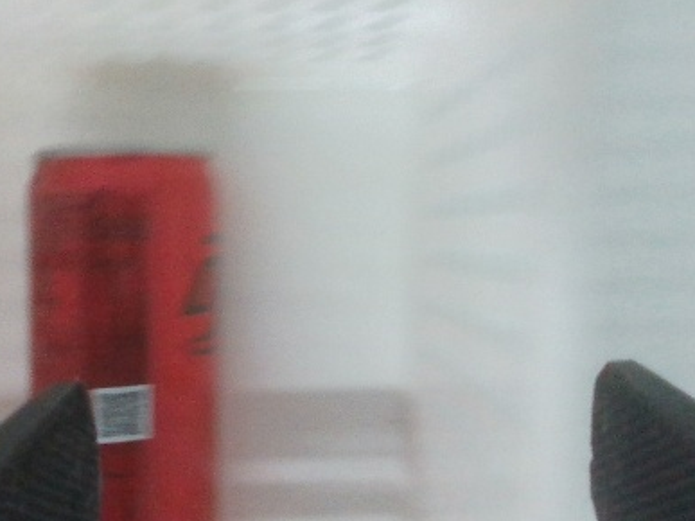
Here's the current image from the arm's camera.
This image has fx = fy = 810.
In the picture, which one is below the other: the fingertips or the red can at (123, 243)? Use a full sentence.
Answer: The fingertips appear below the red can at (123, 243) in the picture.
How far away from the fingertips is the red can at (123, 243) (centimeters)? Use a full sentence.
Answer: Measured from the fingertips, the red can is 11.7 cm away.
